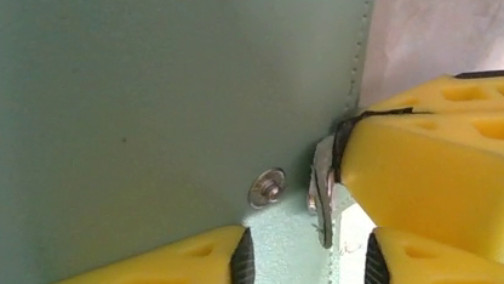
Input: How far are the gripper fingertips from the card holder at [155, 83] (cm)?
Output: 4.7
